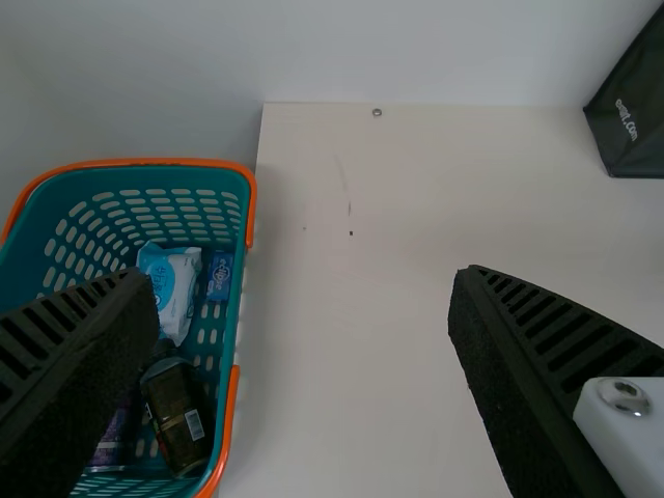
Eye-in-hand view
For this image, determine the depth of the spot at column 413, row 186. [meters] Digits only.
0.54

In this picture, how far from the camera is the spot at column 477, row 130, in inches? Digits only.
23

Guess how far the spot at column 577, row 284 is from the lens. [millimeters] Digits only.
474

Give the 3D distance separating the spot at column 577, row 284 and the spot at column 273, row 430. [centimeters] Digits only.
38

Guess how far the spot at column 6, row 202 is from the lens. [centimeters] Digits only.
53

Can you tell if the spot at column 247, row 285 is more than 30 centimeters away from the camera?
yes

